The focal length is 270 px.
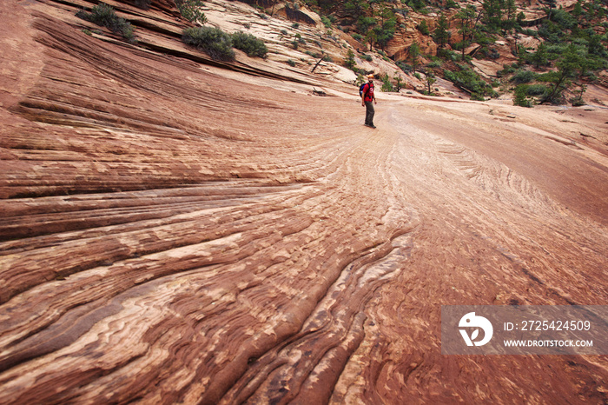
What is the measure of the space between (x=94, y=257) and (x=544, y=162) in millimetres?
12414

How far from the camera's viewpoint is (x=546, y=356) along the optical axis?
2.11m

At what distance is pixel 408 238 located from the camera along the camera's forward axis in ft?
11.7

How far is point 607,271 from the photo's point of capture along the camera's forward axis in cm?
352

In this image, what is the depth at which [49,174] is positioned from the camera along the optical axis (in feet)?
6.95

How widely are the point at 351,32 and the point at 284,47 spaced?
121 feet

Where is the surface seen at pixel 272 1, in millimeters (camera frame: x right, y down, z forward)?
(-4891, -31022, 41312)

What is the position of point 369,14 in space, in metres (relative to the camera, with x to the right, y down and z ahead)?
(13.96, -40.03, 57.00)

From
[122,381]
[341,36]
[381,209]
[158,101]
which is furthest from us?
[341,36]

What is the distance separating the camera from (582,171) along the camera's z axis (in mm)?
8844

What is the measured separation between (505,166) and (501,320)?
773cm

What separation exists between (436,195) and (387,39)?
6034cm

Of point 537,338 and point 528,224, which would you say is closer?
point 537,338

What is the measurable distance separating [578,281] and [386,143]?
19.1ft

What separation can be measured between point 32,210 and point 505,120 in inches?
753

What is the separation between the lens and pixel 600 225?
5.42 metres

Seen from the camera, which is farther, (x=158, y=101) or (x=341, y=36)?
(x=341, y=36)

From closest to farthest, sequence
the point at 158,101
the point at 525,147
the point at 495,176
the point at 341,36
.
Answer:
the point at 158,101 → the point at 495,176 → the point at 525,147 → the point at 341,36

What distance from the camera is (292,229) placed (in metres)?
2.97

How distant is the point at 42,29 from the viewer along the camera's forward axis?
4863 mm

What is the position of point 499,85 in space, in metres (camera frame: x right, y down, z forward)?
(36.39, -21.70, 49.75)

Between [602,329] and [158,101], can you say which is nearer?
[602,329]

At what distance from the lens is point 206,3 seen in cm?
3059
